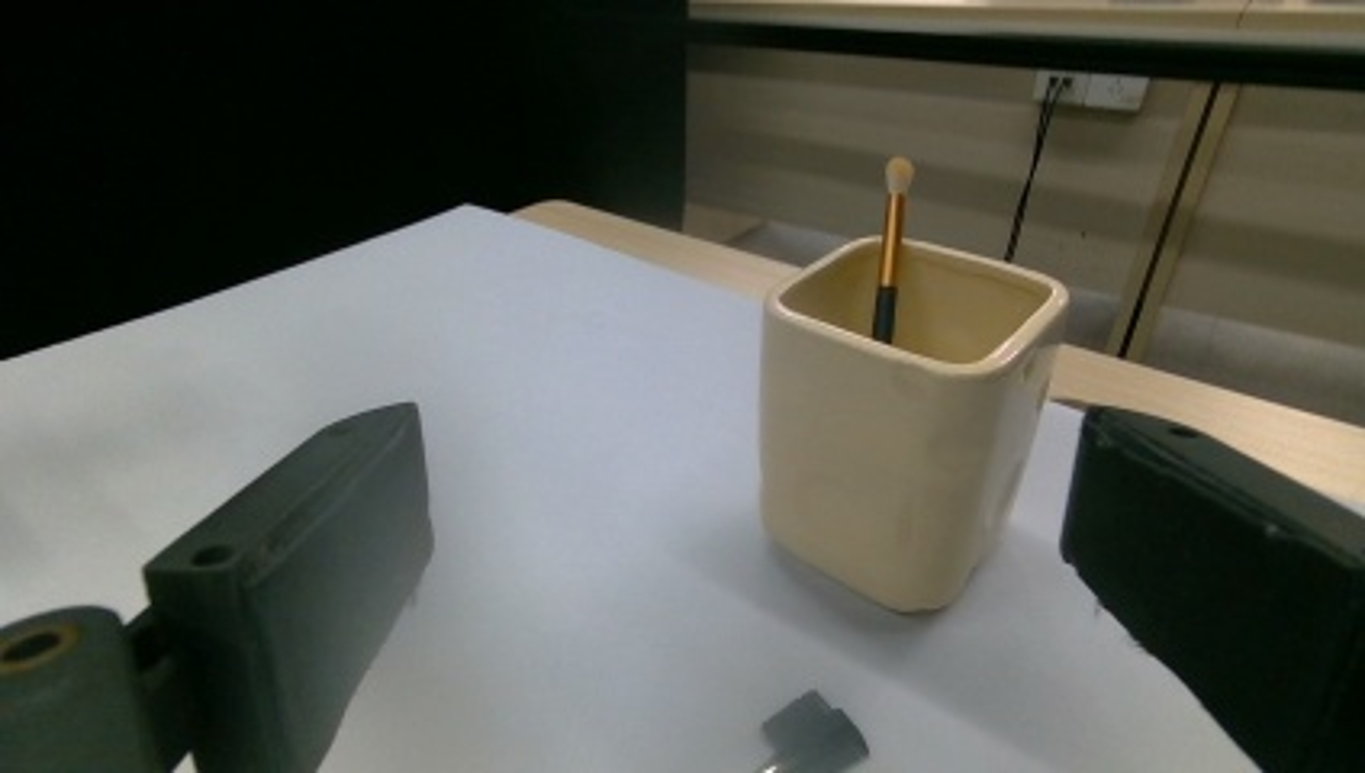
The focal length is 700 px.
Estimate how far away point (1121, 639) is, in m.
0.245
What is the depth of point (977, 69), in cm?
129.6
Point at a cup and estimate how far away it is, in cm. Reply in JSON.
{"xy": [896, 423], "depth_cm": 21.0}
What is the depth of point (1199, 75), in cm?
81.7
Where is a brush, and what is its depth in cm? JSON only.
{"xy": [896, 169], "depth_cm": 26.2}
